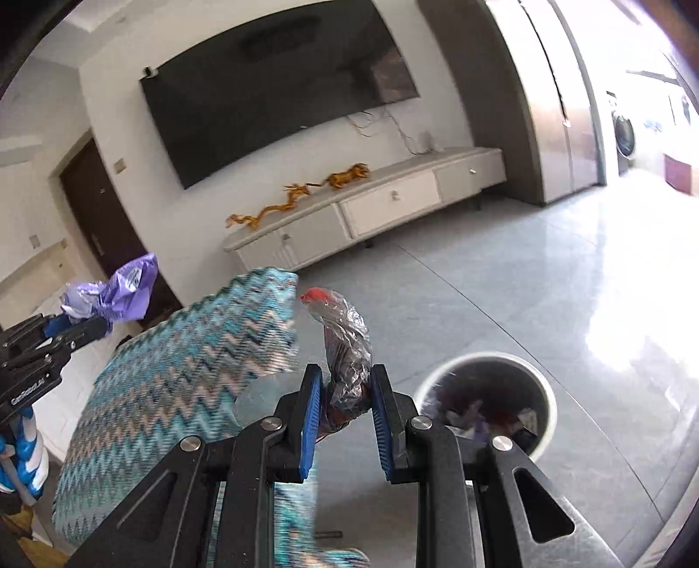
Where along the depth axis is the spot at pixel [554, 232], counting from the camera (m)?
roughly 1.082 meters
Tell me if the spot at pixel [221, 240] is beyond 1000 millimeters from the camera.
yes
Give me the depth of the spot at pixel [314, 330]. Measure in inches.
roughly 45.6 inches
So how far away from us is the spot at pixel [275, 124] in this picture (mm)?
roughly 1238 millimeters
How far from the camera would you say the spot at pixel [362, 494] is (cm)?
roughly 53.6 centimeters
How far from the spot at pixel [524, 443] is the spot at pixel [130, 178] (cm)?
roughly 214.2 centimeters
